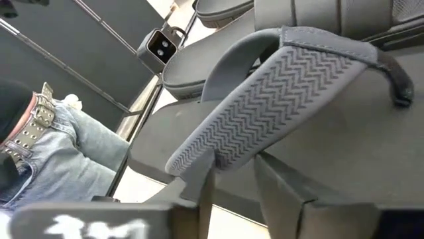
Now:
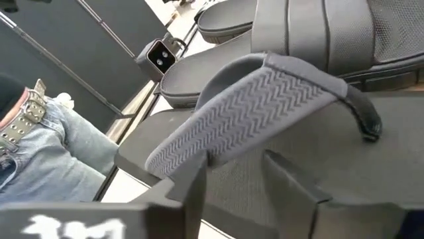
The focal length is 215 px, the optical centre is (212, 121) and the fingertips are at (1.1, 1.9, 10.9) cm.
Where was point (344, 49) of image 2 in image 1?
[357, 11]
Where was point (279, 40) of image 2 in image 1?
[286, 13]
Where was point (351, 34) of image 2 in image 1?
out of view
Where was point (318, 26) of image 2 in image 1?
out of view
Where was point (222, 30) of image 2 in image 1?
[222, 13]
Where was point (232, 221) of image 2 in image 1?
[244, 203]
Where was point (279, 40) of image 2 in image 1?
[284, 11]
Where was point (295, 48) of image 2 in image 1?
[303, 17]
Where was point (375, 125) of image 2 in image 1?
[406, 88]
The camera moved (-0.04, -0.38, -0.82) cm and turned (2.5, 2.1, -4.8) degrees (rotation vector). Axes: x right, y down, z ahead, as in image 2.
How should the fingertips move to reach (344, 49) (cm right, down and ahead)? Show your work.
Match in image 1: (357, 11)
Lens distortion: small
Without the rotation = (357, 11) rotated by (-2.5, -2.1, 4.8) degrees = (351, 37)
Parallax in y = 37 − 49 = -12 px
Pixels from centre = 37 − 121 = -84 px
Depth = (focal length × move down − pixels from centre × move ahead) ÷ parallax = (215 × (-0.38) − (-84) × (-0.82)) ÷ (-12) = (-81.7 − 68.88) ÷ (-12) = -150.58 ÷ (-12) = 12.5 cm
Right of the camera = (x − centre x) × depth ÷ focal length = (344 − 212) × 12.5 ÷ 215 = 7.7 cm
Down from the camera = (y − centre y) × depth ÷ focal length = (49 − 121) × 12.5 ÷ 215 = -4.2 cm
From the fingertips = (right, down, depth) − fingertips = (7.7, -4.2, 12.5) − (1.1, 1.9, 10.9) = (6.6, -6.1, 1.6) cm
Would the fingertips close on that exact spot? no
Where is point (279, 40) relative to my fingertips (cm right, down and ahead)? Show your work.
Match in image 1: (286, 13)
Lens distortion: small
Without the rotation = (286, 13) rotated by (-2.5, -2.1, 4.8) degrees = (284, 32)
Parallax in y = 32 − 40 = -8 px, too small to triangulate
Depth ≈ 14.6 cm
Right of the camera = (x − centre x) × depth ÷ focal length = (279 − 212) × 14.6 ÷ 215 = 4.5 cm
Down from the camera = (y − centre y) × depth ÷ focal length = (40 − 121) × 14.6 ÷ 215 = -5.5 cm
From the fingertips = (right, down, depth) − fingertips = (4.5, -5.5, 14.6) − (1.1, 1.9, 10.9) = (3.4, -7.4, 3.7) cm
Would the fingertips close on that exact spot? no
